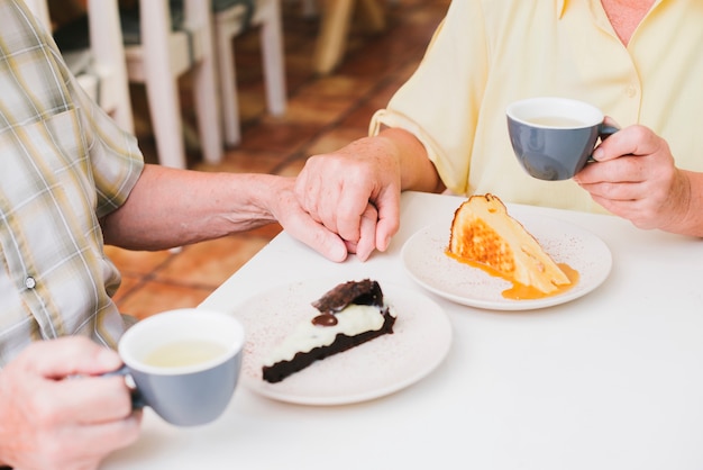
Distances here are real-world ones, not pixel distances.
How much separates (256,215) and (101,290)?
26cm

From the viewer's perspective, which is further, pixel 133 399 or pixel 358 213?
pixel 358 213

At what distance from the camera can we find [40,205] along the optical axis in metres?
1.04

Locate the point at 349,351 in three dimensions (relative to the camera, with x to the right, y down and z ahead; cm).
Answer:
(0, 12, 86)

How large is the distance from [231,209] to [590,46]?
0.58 m

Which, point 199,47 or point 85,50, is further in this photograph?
point 199,47

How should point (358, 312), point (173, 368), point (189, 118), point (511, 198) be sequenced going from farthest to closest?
point (189, 118) > point (511, 198) > point (358, 312) > point (173, 368)

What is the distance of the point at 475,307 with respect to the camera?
97 cm

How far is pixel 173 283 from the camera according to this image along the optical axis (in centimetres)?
250

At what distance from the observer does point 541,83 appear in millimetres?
1290

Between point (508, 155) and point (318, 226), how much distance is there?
37 cm

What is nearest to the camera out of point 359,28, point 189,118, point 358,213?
point 358,213

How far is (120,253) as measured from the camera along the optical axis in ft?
8.77

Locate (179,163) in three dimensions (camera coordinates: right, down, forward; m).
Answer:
(-0.60, -0.25, 2.94)

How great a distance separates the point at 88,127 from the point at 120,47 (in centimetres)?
146

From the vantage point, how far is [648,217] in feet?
3.46

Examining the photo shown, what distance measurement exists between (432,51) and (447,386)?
2.28 ft

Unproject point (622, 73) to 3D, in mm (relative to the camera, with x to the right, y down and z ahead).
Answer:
(389, -231, 1219)

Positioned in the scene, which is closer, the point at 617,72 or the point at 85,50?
the point at 617,72

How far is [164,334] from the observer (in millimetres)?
720

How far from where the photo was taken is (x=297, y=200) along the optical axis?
1.17 meters

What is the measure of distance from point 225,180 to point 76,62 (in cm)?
138

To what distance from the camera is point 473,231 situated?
1.03m
